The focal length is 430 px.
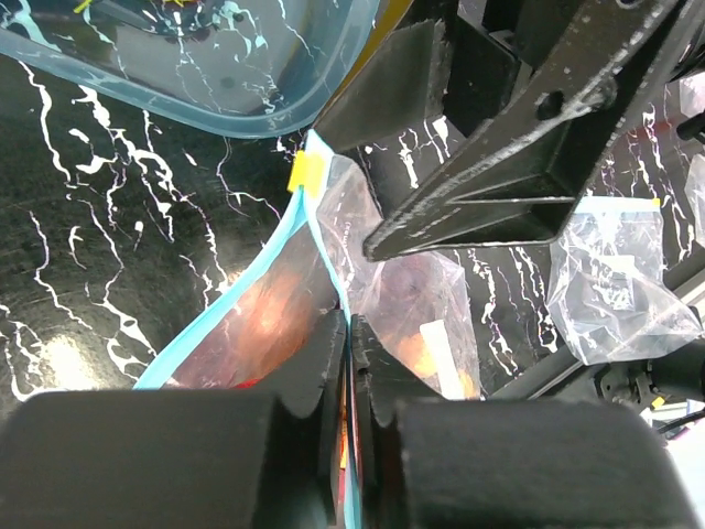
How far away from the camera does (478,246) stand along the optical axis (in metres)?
0.176

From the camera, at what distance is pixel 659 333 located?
426 millimetres

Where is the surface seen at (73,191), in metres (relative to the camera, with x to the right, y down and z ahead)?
(-0.183, -0.050, 0.277)

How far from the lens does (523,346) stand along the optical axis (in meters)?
0.433

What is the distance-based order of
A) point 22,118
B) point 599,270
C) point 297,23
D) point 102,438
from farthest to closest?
point 599,270 > point 297,23 > point 22,118 > point 102,438

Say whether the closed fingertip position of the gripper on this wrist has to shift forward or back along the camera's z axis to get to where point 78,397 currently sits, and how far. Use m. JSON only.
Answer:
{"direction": "back", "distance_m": 0.115}

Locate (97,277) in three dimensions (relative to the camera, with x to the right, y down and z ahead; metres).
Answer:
(-0.170, 0.006, 0.281)

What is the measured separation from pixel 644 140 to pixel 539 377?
32.5 centimetres

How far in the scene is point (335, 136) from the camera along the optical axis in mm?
197

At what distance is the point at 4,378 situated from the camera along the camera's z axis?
0.853 ft

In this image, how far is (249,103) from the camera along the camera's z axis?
324 mm

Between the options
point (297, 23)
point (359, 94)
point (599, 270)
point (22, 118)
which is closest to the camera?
point (359, 94)

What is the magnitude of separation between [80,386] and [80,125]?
6.72 inches

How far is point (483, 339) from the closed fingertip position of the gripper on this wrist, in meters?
0.295

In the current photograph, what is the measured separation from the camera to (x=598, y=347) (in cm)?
40.9

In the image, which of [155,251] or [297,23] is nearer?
[155,251]

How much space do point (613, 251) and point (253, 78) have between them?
39.7 cm

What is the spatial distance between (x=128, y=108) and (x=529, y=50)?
25.8 cm

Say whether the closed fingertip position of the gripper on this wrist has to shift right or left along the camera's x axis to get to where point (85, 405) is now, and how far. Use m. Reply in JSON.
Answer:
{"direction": "left", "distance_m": 0.019}

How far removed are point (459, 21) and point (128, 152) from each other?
228 mm

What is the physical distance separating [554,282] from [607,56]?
35.4cm

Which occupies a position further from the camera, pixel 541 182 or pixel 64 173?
pixel 64 173

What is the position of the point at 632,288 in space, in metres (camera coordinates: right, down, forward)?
(0.287, 0.020, 0.438)

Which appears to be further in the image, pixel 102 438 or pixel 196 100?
pixel 196 100

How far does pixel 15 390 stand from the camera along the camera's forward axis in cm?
26.2

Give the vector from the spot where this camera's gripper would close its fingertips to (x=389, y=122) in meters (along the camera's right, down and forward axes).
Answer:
(0.019, -0.090, 0.059)

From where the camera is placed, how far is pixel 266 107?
329mm
